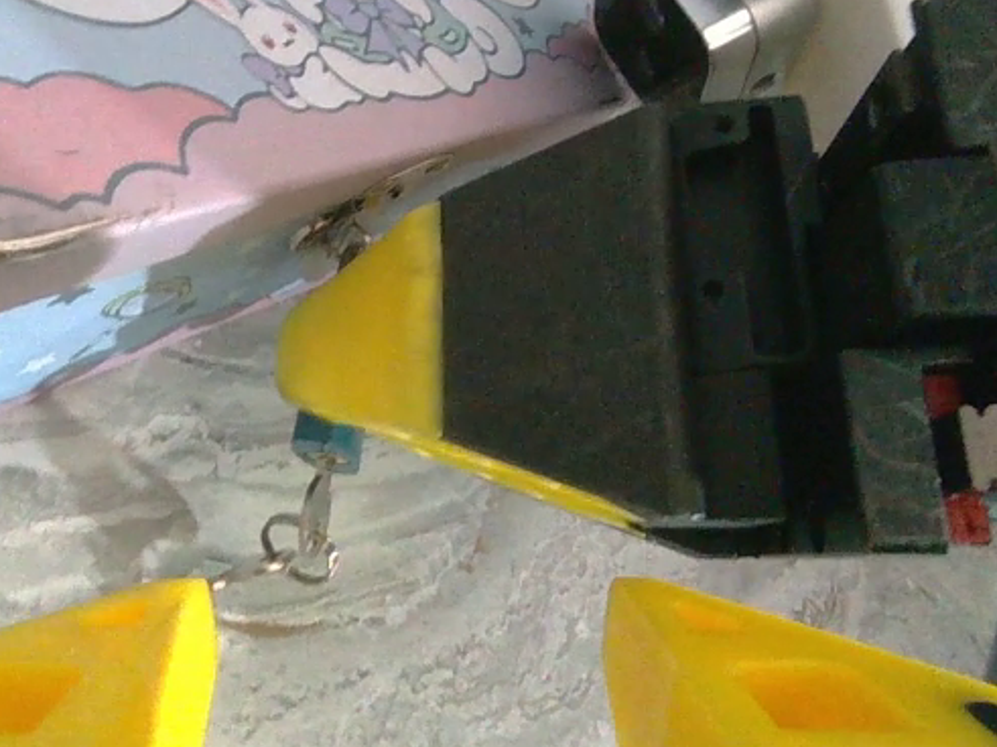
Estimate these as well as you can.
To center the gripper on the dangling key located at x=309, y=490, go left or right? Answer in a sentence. From the hand's current position, the dangling key located at x=309, y=490 is to the left.
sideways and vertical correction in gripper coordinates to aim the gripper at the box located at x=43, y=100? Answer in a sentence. To line the gripper up with the box located at x=43, y=100 in its own frame, it should move 0.040 meters to the left and 0.056 meters up.
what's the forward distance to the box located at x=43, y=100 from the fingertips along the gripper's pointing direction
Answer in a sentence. The forward distance from the fingertips along the gripper's pointing direction to the box located at x=43, y=100 is 0.019 meters.
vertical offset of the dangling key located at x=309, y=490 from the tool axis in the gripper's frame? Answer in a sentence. The up/down move of the end effector in its own frame that lines it up with the dangling key located at x=309, y=490 is 0.033 meters down.
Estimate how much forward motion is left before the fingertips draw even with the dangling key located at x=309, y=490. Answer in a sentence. Ignoring sideways offset, the dangling key located at x=309, y=490 is ahead of the fingertips along the gripper's axis by 0.068 meters.
